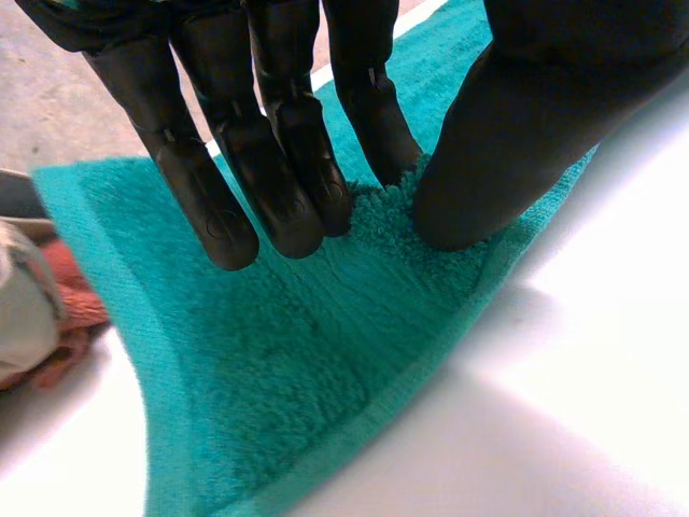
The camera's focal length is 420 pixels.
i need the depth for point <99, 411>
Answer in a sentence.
From the viewpoint of this photo, point <99, 411> is 16.2 cm away.
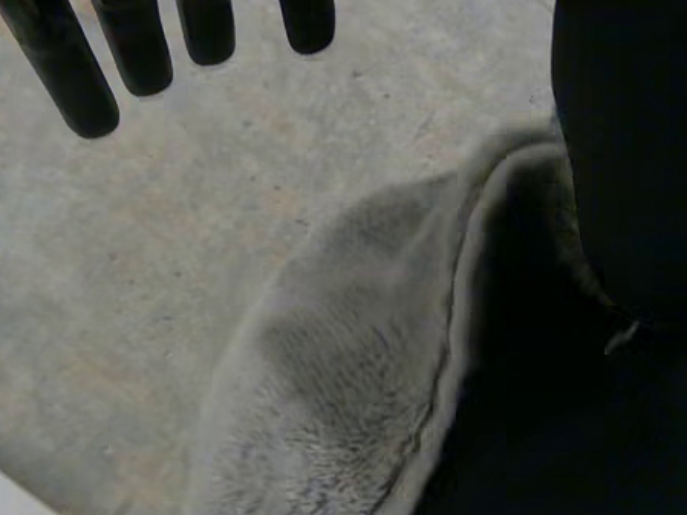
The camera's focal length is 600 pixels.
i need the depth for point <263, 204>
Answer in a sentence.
From the viewpoint of this photo, point <263, 204> is 46.9 cm away.
